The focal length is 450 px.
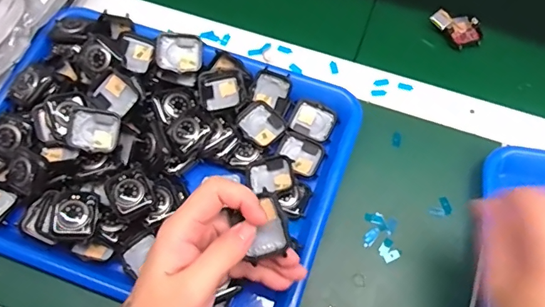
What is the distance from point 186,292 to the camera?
276mm

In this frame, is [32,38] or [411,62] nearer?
[32,38]

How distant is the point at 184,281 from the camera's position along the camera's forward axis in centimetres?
27.8

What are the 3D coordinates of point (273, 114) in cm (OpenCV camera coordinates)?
(0.1, -3.7, 43.2)

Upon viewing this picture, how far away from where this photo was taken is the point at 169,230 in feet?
0.950

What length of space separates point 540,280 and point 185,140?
29.0 centimetres

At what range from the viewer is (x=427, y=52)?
502 millimetres

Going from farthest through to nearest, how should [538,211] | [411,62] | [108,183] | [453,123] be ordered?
[411,62]
[453,123]
[108,183]
[538,211]

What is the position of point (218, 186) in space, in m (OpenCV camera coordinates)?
(-0.035, 0.021, 0.289)

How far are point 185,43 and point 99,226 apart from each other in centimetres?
19.2

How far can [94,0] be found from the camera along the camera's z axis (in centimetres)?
52.3

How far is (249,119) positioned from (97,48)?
0.155 metres

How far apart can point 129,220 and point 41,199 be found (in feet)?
0.265

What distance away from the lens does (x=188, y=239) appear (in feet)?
0.941

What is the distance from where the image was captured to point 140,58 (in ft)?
1.480

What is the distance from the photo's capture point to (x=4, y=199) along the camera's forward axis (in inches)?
16.27

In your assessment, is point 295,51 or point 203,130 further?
point 295,51

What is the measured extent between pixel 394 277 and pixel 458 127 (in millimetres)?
165

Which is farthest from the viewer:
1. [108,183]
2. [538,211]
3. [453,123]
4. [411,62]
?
[411,62]

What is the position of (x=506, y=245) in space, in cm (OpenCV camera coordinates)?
(14.9, 5.8, 27.5)

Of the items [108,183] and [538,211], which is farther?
[108,183]

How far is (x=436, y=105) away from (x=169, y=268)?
312 mm

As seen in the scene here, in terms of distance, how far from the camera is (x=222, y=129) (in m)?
0.413
